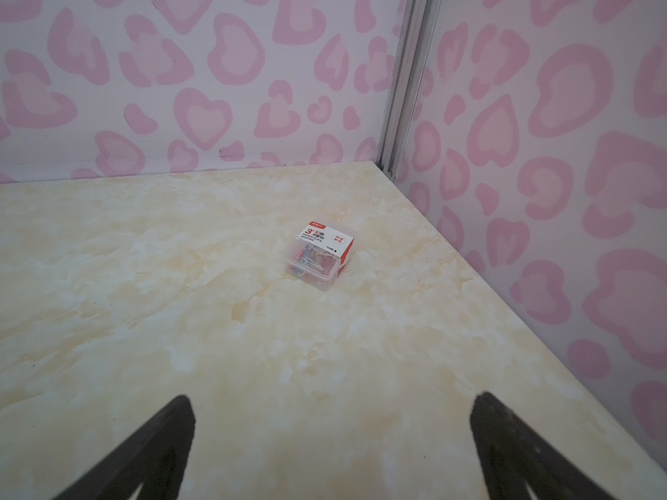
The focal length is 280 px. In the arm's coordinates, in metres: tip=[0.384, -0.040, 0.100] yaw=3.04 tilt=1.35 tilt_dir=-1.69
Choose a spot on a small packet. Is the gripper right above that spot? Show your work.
Small packet: at (320, 251)
Where the gripper would land: (314, 490)
Offset right in the picture ≈ -0.001 m
Offset up in the picture ≈ 0.160 m
Picture right, in the arm's axes = (cos(yaw), sin(yaw)) = (cos(3.04), sin(3.04)) = (-0.995, 0.101)
Picture up, in the arm's axes = (-sin(yaw), cos(yaw)) = (-0.101, -0.995)
Move = offset right × picture right + offset up × picture up = -0.001 × (-0.995, 0.101) + 0.160 × (-0.101, -0.995) = (-0.015, -0.159) m
New position = tip + move = (0.384, -0.040) + (-0.015, -0.159) = (0.369, -0.199) m
Distance to move = √((-0.015)² + (-0.159)²) = 0.160 m
Lined up (within 0.02 m)? 0.160 ≥ 0.02, so no
